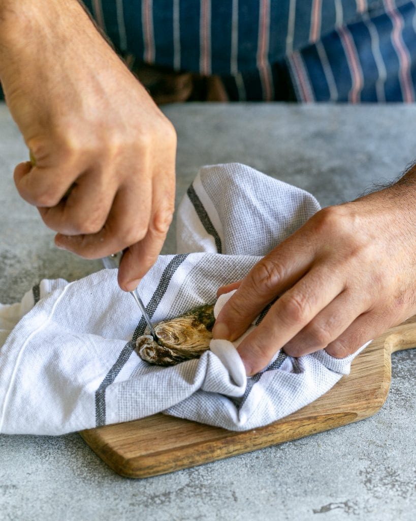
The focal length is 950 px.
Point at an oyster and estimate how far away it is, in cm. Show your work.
Location: (178, 338)
Edge pixels: (140, 356), (215, 319)
Size in the image = sqrt((215 - 140)**2 + (356 - 319)**2) = 84 px
True size ~ 6.2 cm
Distance from the camera = focal length * true size / size in the image = 950 * 6.2 / 84 = 70.1 cm
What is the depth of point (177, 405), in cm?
66.7
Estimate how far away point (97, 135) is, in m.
0.577
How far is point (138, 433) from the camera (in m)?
0.665
